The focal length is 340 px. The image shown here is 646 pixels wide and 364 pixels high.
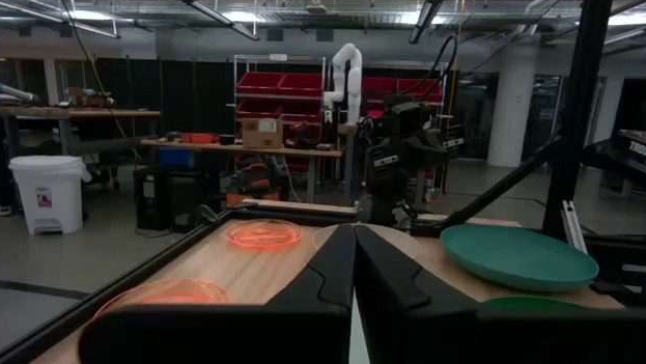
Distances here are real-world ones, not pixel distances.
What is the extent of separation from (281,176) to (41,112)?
7.443 feet

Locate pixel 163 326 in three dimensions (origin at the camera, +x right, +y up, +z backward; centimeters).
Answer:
(-1.6, -1.5, -3.4)

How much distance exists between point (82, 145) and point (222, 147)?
158.2cm

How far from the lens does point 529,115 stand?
4.711 m

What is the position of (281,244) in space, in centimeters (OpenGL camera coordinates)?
(-8.2, -12.4, -66.8)

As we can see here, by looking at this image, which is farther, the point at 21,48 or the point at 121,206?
the point at 21,48

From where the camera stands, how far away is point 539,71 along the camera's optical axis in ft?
15.323

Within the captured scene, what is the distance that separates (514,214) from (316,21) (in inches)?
142.41

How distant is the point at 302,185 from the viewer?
335.6 centimetres

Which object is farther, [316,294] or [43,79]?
[43,79]

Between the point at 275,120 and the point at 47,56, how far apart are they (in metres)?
4.034

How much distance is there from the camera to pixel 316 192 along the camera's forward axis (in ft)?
11.054

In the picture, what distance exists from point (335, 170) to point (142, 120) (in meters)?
2.329

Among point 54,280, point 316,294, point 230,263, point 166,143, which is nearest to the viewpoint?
point 316,294

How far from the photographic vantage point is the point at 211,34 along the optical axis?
192.87 inches

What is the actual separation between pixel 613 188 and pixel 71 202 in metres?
6.078

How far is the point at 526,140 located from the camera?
475.9cm

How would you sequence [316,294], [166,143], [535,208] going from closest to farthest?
1. [316,294]
2. [166,143]
3. [535,208]

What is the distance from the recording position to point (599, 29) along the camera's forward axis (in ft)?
2.024

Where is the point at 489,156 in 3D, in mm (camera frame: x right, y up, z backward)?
(2423, 375, -4818)

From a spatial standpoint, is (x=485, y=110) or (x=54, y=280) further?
(x=485, y=110)

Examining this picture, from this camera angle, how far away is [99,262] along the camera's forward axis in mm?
2385

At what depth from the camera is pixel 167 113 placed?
160.41 inches
